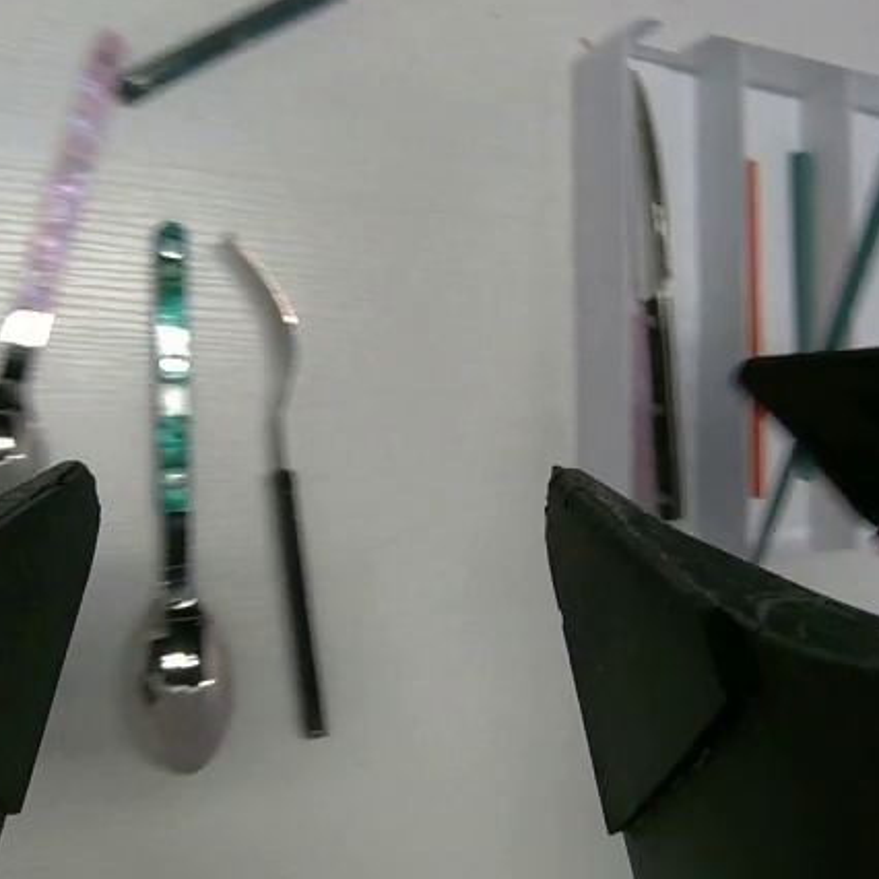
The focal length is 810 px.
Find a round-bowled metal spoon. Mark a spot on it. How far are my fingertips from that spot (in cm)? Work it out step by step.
Where the fingertips would meet: at (318, 483), depth ≈ 14.9 cm
Round-bowled metal spoon: at (186, 688), depth ≈ 30.4 cm
Ahead = object depth − fingertip depth = 30.4 − 14.9 = 15.5 cm
Right of the fingertips ≈ -5.5 cm
Down from the fingertips ≈ 9.5 cm
Straight-line distance = √(ahead² + right² + down²) = √(15.5² + (-5.5)² + 9.5²) = 19.0 cm
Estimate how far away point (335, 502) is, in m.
0.353
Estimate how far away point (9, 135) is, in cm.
30.7
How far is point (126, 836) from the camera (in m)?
0.316
